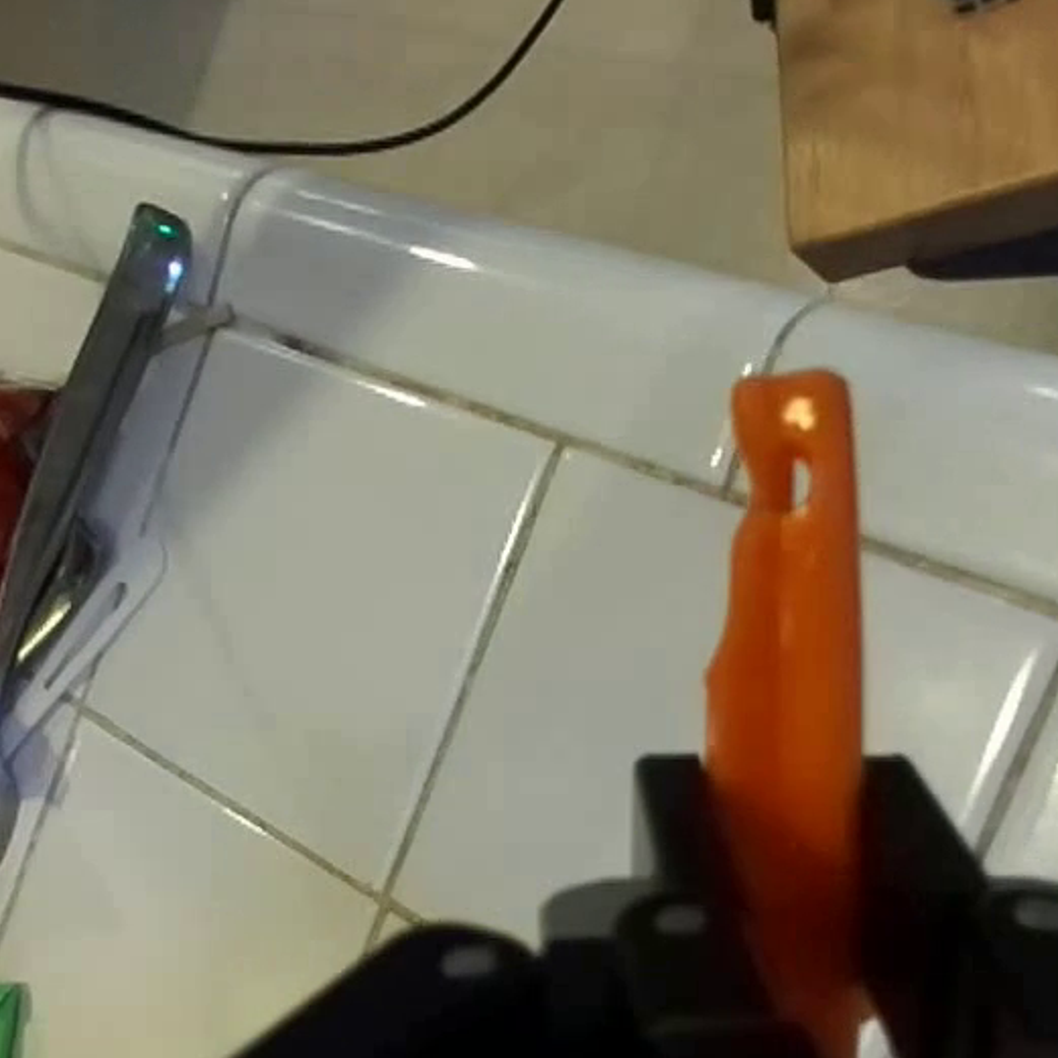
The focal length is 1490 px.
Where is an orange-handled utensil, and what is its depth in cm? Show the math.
Location: (788, 660)
Edge pixels: (707, 732), (861, 730)
Size in pixels = √((861 - 707)² + (732 - 730)²) = 154 px
True size ≈ 1.6 cm
Distance = focal length · true size / size in pixels = 1490 · 1.6 / 154 = 15.5 cm
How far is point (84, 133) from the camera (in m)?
0.405
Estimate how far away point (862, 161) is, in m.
0.412
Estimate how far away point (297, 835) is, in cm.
33.7
